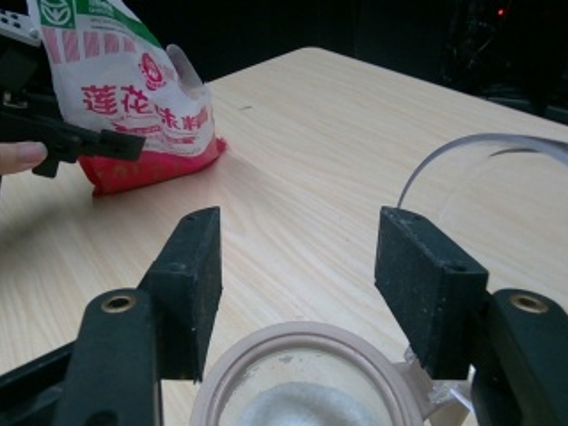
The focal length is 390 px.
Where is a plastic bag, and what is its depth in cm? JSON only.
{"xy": [130, 89], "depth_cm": 30.0}
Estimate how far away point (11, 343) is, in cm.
26.7
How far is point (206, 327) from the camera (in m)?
0.08
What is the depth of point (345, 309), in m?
0.27
